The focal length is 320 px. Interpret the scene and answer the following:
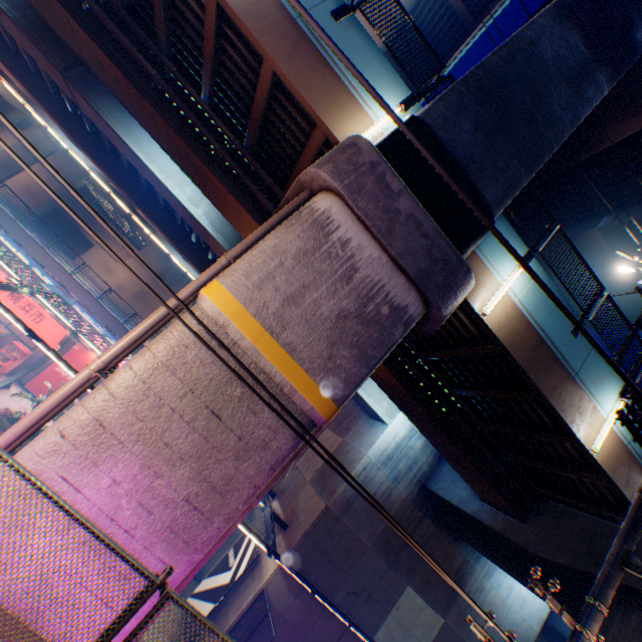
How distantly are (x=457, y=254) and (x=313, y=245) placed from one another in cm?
322

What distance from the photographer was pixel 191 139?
31.3 ft

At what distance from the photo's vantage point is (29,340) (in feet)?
71.8

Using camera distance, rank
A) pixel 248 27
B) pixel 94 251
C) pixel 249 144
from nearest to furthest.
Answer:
pixel 248 27 < pixel 249 144 < pixel 94 251

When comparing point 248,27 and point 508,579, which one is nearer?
point 248,27

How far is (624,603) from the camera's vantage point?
30.0 ft

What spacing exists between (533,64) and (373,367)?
9.19 meters

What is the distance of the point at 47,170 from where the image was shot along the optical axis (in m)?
40.9

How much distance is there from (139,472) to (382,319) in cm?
476

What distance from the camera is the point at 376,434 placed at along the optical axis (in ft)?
55.0

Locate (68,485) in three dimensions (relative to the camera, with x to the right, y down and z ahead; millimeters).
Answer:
(-3546, 2305, 4512)

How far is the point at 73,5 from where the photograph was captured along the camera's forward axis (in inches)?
350

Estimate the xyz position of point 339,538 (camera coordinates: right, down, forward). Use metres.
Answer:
(0.88, 10.33, 15.27)

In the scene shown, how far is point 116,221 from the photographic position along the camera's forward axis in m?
43.8

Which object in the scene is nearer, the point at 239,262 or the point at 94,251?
the point at 239,262

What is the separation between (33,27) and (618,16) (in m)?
21.5

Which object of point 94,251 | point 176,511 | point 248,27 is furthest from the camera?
point 94,251

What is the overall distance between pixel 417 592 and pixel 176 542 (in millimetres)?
16991

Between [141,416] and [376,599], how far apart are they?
17.0 meters

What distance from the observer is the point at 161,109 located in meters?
9.36

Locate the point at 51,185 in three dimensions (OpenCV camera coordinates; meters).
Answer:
(-34.27, -17.29, 40.84)

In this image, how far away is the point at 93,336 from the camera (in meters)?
23.1
